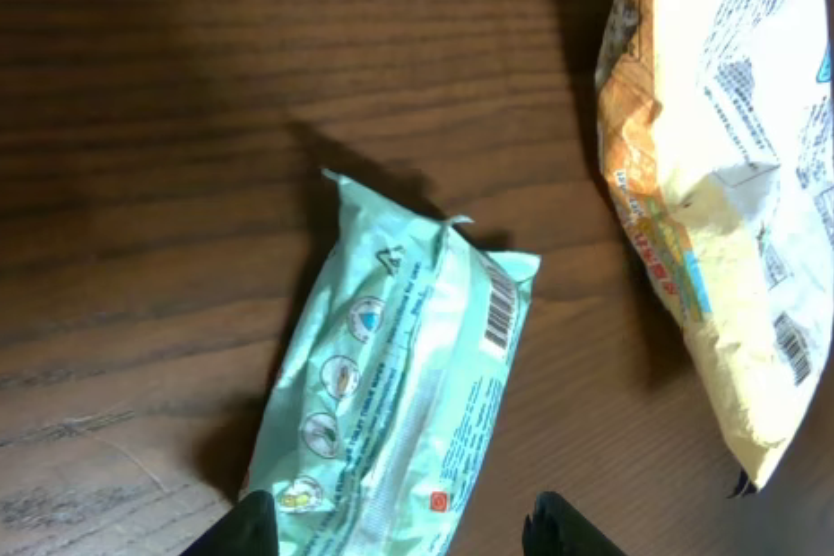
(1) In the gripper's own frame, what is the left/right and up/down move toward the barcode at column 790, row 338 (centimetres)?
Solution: 14.6 to the right, 2.8 down
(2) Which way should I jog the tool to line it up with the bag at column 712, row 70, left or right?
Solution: right
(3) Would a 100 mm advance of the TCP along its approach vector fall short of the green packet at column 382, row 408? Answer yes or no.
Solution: no
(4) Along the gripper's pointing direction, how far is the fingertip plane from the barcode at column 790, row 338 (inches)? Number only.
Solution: 4.7
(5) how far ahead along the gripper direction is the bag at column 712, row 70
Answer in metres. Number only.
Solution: 0.128
